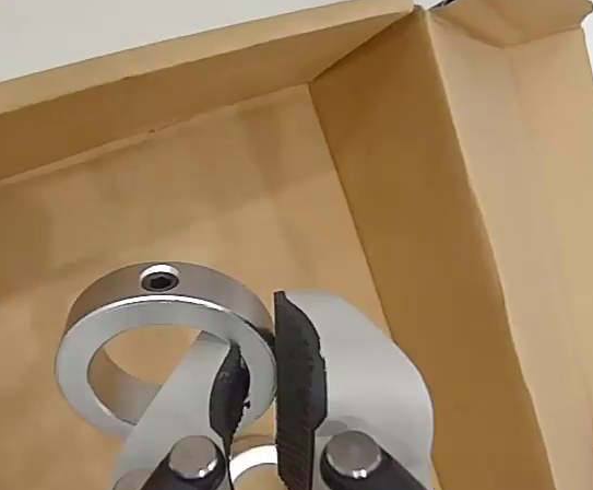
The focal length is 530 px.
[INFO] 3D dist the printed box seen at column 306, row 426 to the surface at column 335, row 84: Not in the image.
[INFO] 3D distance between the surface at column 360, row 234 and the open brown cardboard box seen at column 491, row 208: 61 millimeters.
